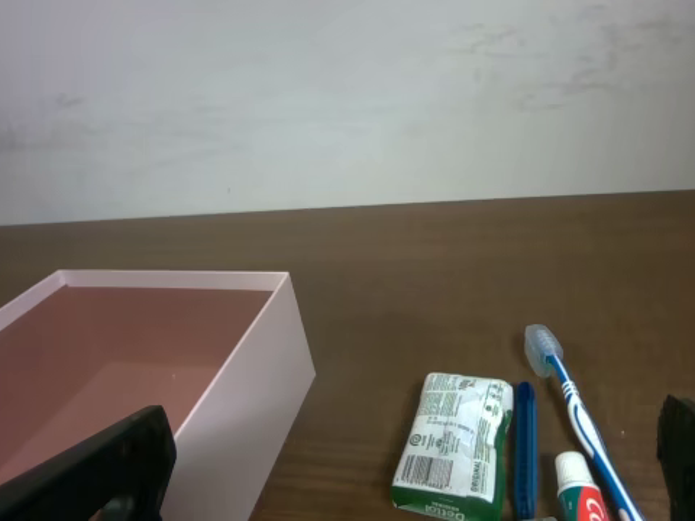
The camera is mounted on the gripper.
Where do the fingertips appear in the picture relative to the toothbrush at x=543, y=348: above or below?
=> Below
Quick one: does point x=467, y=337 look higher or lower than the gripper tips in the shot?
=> Higher
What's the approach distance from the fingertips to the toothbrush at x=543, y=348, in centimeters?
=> Around 20cm
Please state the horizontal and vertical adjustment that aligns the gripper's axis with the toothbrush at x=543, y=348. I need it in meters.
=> Right by 0.10m; down by 0.12m
